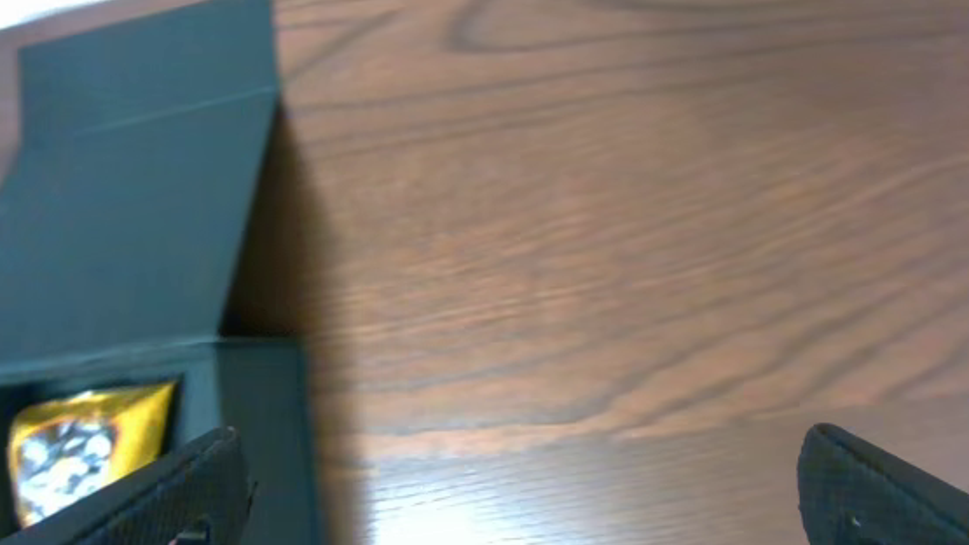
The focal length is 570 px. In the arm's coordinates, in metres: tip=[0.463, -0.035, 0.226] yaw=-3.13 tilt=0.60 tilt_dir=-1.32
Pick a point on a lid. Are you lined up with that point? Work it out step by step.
Lid: at (107, 238)
Spot straight below the gripper: (580, 384)
Offset right in the image ≈ -0.271 m
Offset up in the image ≈ 0.081 m
Image right, in the arm's axes = (cos(yaw), sin(yaw)) = (cos(-3.13), sin(-3.13)) = (-1.000, -0.012)
Image up, in the arm's axes = (-sin(yaw), cos(yaw)) = (0.012, -1.000)
Move = offset right · image right + offset up · image up = -0.271 · (-1.000, -0.012) + 0.081 · (0.012, -1.000) = (0.272, -0.078) m
Target = tip + move = (0.463, -0.035) + (0.272, -0.078) = (0.735, -0.113) m
Distance to move = √(0.272² + (-0.078)²) = 0.283 m
Lined up (within 0.02 m)? 0.283 ≥ 0.02, so no
